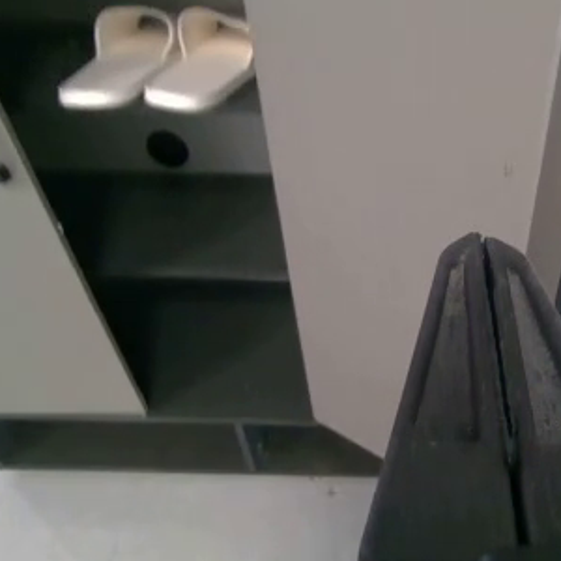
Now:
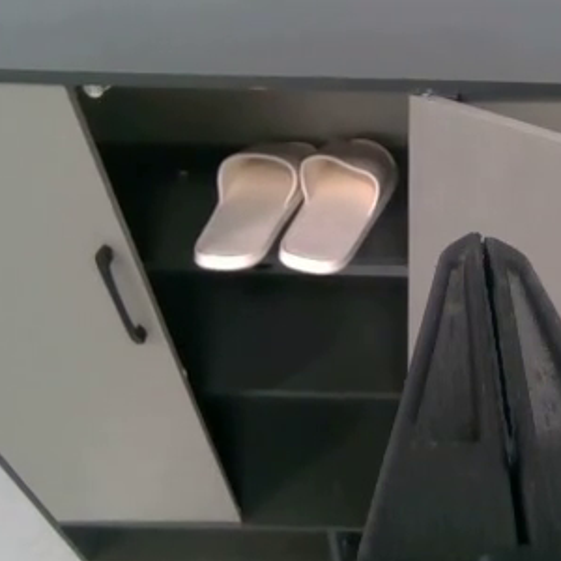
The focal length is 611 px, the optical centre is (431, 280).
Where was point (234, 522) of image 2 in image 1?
[139, 413]
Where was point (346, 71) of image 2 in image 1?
out of view
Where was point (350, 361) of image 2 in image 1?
[251, 245]
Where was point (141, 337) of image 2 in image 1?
[3, 177]
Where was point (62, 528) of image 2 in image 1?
out of view
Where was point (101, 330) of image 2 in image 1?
out of view
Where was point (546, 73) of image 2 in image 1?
out of view
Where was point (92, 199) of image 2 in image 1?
out of view
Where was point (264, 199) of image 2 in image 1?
[139, 53]
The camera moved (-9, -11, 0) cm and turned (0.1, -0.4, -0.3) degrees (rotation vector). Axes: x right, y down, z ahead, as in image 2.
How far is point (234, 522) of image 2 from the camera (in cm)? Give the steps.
In image 1: (139, 413)
Lens distortion: small
Corrected for the turn = (139, 413) rotated by (-0.1, 0.4, 0.3) degrees = (143, 412)
Parallax in y = 412 - 522 = -110 px
Pixels from centre = 412 - 280 = 132 px
Depth = (focal length * move down - pixels from centre * move ahead) / parallax = (611 * (-11) - 132 * 0) / (-110) = (-6721 - 0) / (-110) = -6721 / (-110) = 61.1 cm
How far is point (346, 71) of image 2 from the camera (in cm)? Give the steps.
In image 1: out of view, so can't triangulate
Estimated depth ≈ 27.9 cm
